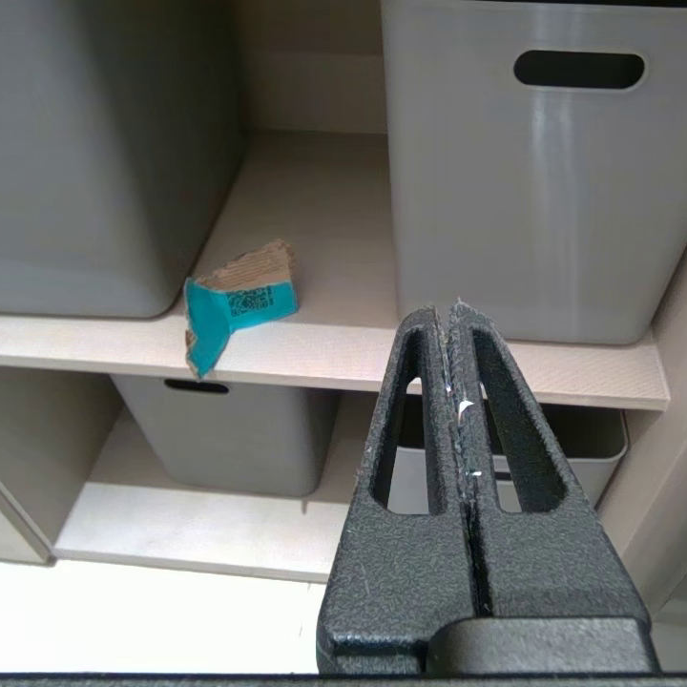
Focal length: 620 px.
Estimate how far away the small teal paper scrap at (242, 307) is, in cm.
58.3
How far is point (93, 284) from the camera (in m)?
0.56
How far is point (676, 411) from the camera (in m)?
0.52
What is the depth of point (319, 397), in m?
0.80
